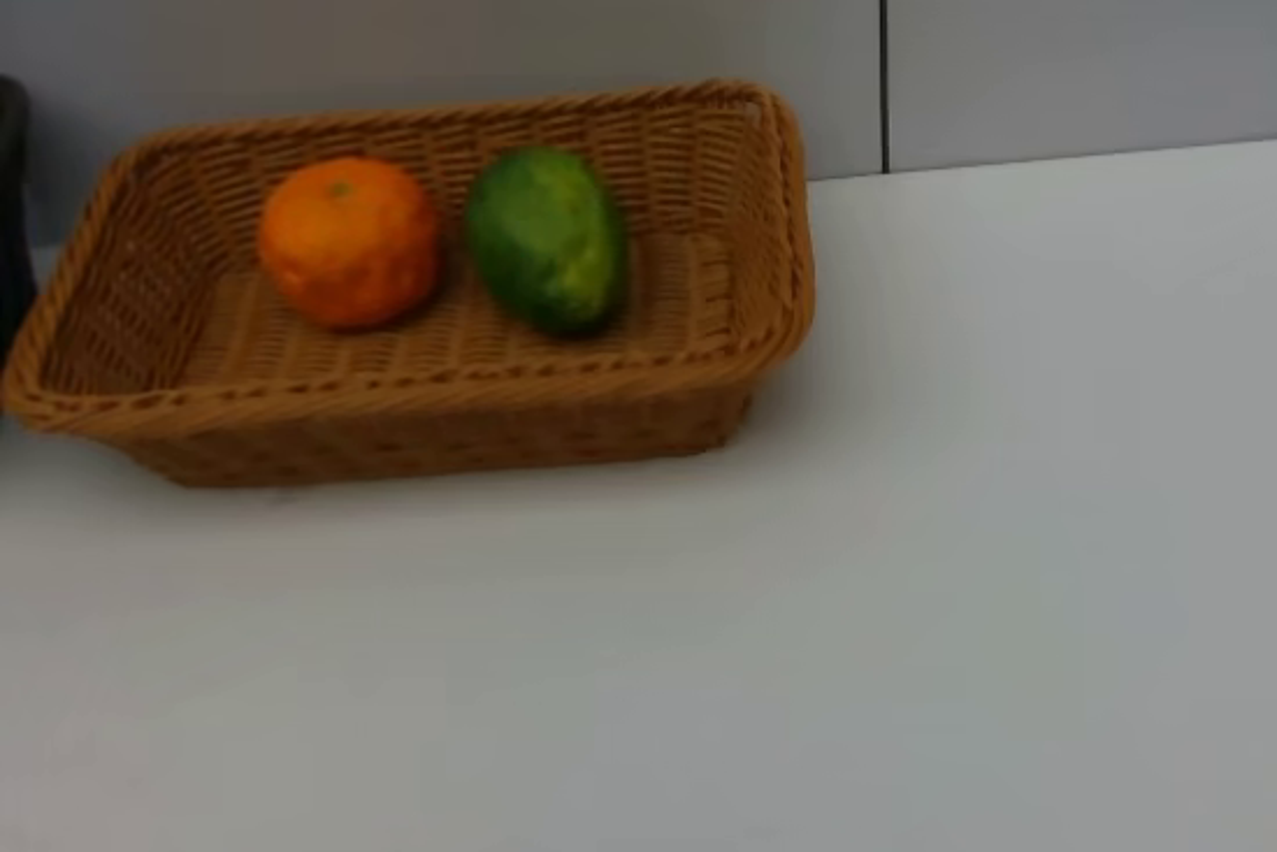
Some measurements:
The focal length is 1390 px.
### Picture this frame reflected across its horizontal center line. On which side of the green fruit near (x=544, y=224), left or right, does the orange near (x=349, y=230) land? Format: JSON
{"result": "left"}

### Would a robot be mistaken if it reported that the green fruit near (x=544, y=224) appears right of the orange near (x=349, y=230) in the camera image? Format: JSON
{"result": "no"}

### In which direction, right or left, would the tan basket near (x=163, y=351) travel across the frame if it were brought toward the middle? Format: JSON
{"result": "right"}

